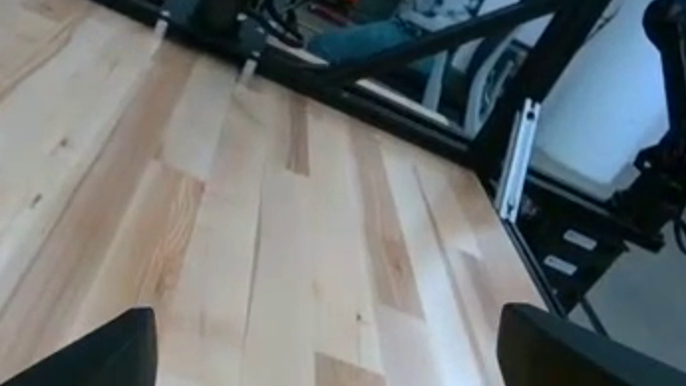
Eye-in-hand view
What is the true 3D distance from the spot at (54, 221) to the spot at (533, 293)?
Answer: Going straight from the spot at (54, 221) to the spot at (533, 293) covers 429 mm.
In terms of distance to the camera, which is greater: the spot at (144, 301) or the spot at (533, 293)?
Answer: Between the spot at (144, 301) and the spot at (533, 293), the object deeper in the scene is the spot at (533, 293).
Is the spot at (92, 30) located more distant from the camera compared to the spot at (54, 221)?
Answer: Yep.
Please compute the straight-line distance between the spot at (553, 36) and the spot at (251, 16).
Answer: A straight line from the spot at (553, 36) to the spot at (251, 16) would be 349 mm long.
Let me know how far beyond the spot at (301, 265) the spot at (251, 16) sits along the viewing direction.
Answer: The depth gap between the spot at (301, 265) and the farther spot at (251, 16) is 320 mm.
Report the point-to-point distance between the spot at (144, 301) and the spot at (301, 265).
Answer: The spot at (144, 301) and the spot at (301, 265) are 137 mm apart.
